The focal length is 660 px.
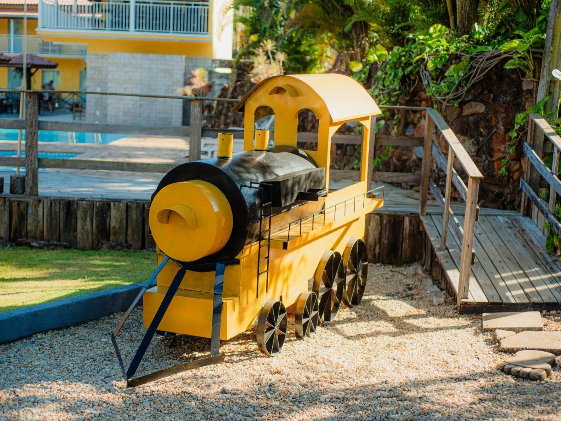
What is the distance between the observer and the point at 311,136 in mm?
8042

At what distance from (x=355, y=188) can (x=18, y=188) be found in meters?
4.32

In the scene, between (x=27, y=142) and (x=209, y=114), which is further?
(x=209, y=114)

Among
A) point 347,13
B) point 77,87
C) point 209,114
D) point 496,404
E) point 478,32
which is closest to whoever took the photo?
point 496,404

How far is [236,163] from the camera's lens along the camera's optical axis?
4693 millimetres

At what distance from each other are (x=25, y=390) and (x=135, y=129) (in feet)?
14.6

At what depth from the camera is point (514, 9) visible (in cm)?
860

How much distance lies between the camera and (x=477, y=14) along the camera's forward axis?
32.2 feet

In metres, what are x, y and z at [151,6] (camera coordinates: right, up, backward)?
(-4.47, 7.08, -22.91)

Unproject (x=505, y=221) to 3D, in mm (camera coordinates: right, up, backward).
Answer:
(2558, -126, -7547)

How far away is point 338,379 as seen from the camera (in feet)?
14.8

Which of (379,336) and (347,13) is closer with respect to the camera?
(379,336)

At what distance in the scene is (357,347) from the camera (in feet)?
17.1

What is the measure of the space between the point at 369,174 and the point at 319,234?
280 cm

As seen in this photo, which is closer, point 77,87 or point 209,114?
point 209,114

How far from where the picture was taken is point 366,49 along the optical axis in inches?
572

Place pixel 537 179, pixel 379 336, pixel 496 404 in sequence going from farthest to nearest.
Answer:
pixel 537 179
pixel 379 336
pixel 496 404

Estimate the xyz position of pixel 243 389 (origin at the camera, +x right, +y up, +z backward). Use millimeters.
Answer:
(-240, -1160, -4292)

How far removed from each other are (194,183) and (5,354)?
5.97ft

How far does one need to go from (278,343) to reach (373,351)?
754 mm

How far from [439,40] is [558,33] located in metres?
1.99

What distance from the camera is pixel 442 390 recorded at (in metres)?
4.35

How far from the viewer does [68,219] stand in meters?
7.96
